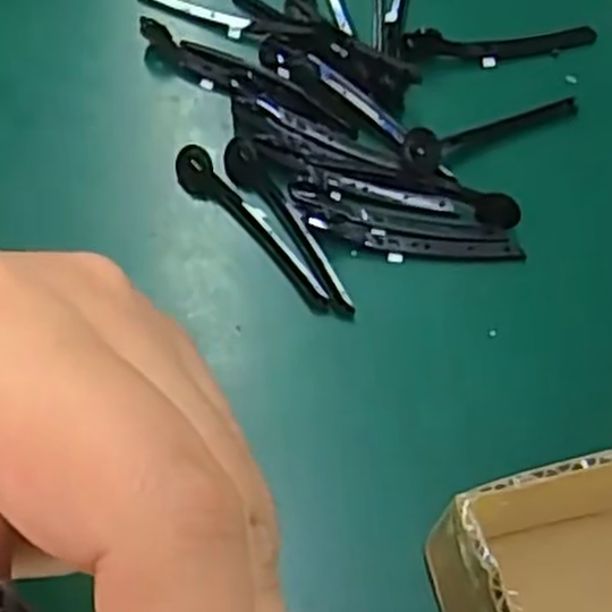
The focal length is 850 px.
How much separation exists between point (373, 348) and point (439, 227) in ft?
0.162

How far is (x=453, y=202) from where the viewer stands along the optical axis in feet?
0.969

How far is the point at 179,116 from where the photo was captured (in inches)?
12.51

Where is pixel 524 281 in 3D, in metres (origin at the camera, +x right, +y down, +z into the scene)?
(0.072, -0.007, 0.287)

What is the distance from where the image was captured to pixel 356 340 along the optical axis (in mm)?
275

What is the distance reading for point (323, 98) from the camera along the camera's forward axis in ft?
1.025

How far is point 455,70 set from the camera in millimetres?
330

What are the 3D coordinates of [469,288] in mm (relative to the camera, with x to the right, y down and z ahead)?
(54, -5, 284)

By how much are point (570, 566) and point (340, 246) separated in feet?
0.409

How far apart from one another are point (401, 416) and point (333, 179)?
8.6 centimetres

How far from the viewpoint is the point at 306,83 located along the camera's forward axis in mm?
313

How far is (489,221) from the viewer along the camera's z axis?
293mm

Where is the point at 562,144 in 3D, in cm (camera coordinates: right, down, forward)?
(9.1, -5.6, 31.5)

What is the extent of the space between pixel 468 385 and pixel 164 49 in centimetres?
16.7

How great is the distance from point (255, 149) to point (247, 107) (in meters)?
0.018

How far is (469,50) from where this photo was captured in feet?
1.081

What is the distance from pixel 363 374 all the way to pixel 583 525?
0.262 ft

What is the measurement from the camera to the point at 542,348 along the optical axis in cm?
27.4
